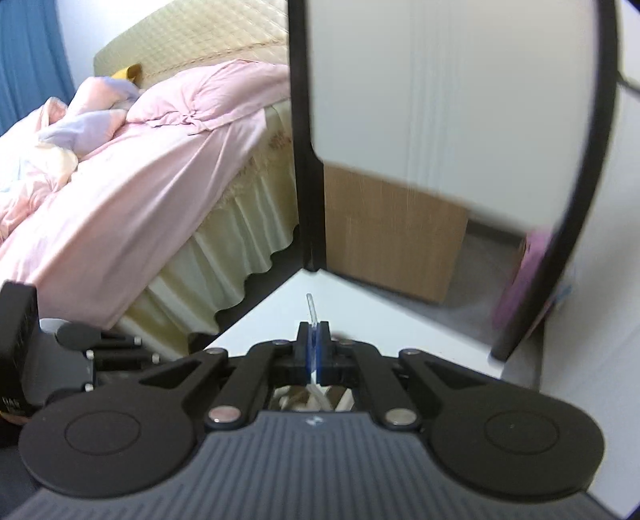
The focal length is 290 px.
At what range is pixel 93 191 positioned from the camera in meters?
0.449

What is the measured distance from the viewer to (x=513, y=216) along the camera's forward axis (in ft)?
0.772

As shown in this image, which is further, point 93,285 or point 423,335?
point 93,285

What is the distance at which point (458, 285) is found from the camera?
0.917 meters

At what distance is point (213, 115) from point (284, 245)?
425mm

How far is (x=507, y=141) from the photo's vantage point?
206mm

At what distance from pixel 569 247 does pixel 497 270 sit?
0.857m

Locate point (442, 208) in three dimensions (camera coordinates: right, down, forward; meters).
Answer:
(0.293, -0.110, 0.621)

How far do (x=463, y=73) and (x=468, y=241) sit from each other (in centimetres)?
99.9

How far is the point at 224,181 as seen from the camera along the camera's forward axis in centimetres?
63.5

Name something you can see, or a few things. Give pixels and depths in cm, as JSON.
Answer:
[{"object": "pink quilt", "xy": [132, 172], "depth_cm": 47.2}]

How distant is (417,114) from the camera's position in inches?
9.87

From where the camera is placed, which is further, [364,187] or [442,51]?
[364,187]

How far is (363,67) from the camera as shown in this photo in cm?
25.5

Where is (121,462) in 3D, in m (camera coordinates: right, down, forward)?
(-0.034, 0.037, 0.036)

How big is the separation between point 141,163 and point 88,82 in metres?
0.831

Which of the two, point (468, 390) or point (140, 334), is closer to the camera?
point (468, 390)

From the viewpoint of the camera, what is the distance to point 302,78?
11.90 inches
